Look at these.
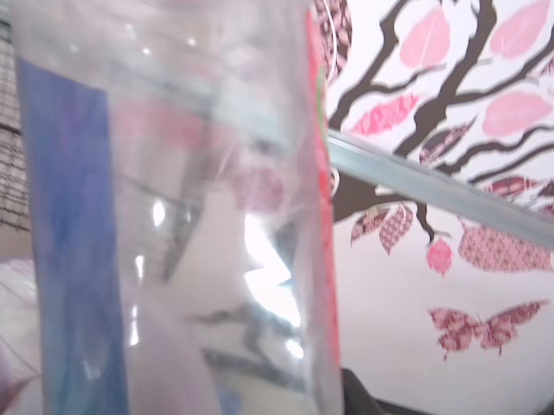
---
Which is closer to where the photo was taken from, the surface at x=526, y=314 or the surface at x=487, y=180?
the surface at x=487, y=180

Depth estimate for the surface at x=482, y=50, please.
about 42.6 cm

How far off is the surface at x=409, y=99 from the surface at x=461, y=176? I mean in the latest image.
about 13.4 cm

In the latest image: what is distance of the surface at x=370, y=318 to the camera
about 71.6 cm

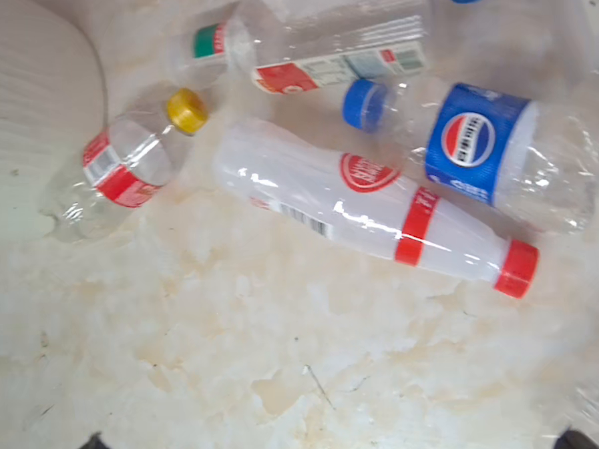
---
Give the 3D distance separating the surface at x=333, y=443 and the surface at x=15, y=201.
about 31.5 cm

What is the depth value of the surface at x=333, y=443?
about 32.3 cm

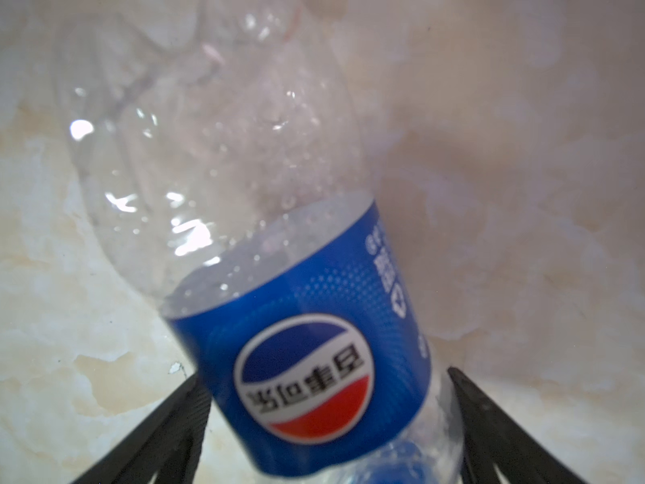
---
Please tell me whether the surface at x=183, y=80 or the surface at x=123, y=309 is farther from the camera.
the surface at x=123, y=309

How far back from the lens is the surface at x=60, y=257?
about 11.9 cm

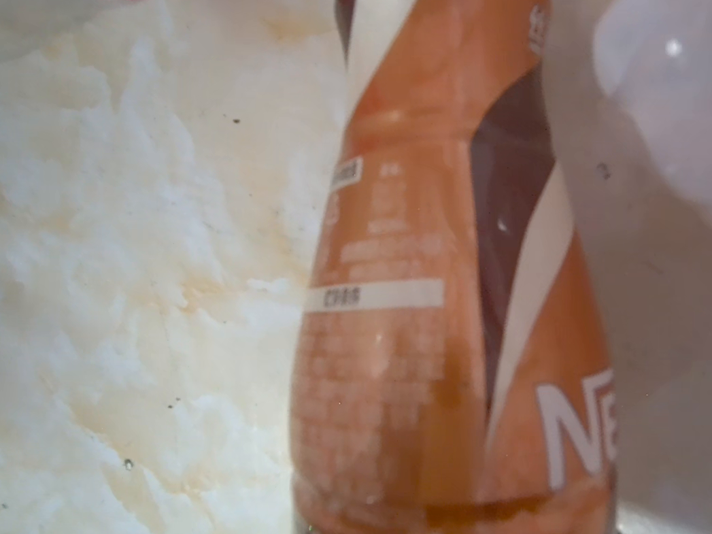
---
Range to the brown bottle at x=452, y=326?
about 5.7 cm

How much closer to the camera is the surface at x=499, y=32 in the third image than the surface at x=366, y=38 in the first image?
32.0 cm

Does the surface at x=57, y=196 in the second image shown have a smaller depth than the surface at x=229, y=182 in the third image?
nope

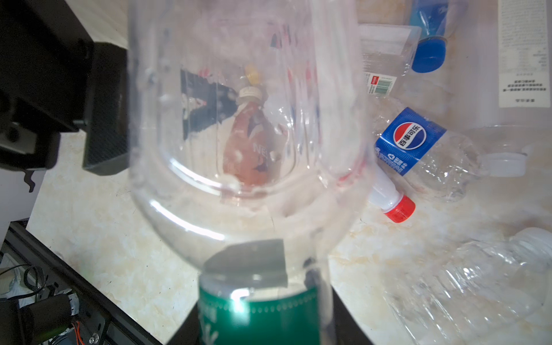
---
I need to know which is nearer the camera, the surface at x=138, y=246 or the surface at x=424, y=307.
the surface at x=424, y=307

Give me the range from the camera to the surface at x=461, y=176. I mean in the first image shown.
about 53.5 cm

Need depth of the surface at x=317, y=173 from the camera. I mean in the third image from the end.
about 10.1 cm

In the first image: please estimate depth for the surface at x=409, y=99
about 45.6 cm

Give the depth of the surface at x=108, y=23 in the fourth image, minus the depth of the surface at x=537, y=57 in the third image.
6.3 cm

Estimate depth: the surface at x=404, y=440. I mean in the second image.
about 29.9 cm

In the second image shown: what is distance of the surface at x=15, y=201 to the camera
about 39.3 cm

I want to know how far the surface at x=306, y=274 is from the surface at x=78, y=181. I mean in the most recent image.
about 56.5 cm

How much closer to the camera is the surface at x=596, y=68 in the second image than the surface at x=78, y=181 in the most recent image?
22.6 cm

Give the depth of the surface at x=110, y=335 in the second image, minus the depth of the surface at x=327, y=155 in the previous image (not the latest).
30.3 cm

